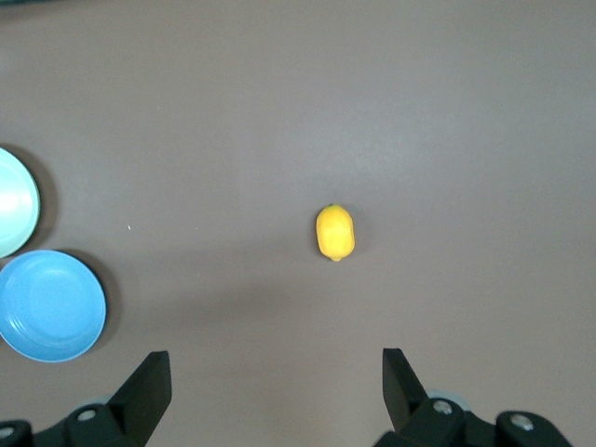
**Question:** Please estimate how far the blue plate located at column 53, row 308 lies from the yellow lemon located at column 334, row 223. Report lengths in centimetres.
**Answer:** roughly 51.7 centimetres

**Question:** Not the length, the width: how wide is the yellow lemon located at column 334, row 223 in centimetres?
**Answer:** Best guess: 5.4 centimetres.

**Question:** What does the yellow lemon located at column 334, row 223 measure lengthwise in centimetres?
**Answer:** Looks like 8.9 centimetres.

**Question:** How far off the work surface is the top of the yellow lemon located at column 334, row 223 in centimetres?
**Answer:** Its top is 5.6 centimetres up.

